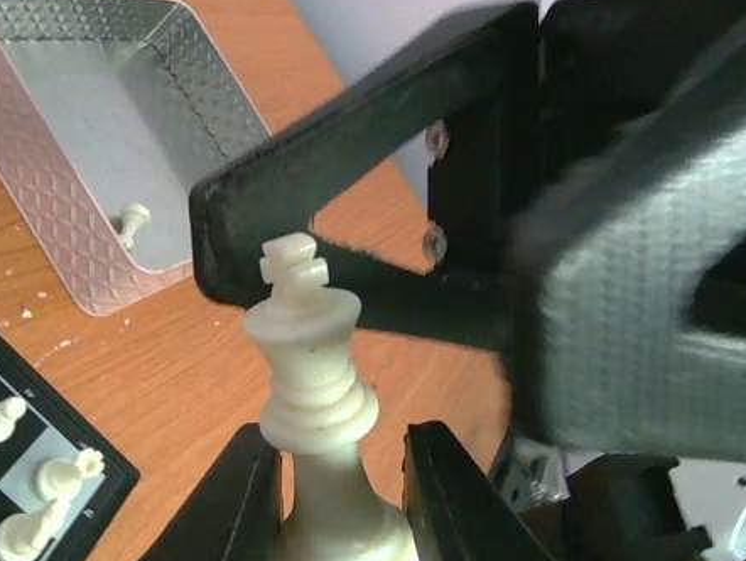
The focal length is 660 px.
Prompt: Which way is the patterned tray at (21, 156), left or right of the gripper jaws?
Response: left

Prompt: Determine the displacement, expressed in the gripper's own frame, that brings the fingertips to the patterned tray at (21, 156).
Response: 0.158 m left / 0.033 m down / 0.233 m forward

